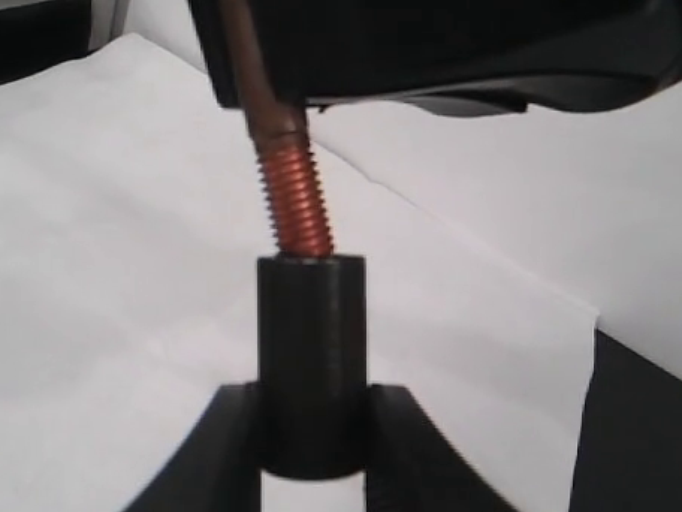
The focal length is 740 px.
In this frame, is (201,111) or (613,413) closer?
(613,413)

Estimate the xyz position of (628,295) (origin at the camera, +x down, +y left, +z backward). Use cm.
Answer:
(3.9, -28.4, -75.4)

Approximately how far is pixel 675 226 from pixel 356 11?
0.664m

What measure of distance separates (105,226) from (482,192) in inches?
15.23

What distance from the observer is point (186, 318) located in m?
0.553

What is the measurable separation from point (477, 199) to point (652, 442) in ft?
0.916

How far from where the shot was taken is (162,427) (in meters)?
0.473

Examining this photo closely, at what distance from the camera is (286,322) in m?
0.118

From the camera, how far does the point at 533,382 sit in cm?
65.8

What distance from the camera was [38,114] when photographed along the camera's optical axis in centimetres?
67.1

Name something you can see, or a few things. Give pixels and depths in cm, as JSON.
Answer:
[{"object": "copper bolt", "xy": [292, 198], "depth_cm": 12.4}, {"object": "black sleeve", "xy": [311, 355], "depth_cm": 11.7}]

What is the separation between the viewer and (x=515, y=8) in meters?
0.118

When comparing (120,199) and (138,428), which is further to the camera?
(120,199)

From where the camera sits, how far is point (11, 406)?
441 millimetres

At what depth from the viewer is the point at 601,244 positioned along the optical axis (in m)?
0.744

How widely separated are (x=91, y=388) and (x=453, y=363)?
11.94 inches

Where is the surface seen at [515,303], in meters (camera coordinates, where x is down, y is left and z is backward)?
(0.046, -0.172, -0.743)

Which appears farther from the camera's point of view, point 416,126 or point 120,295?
point 416,126
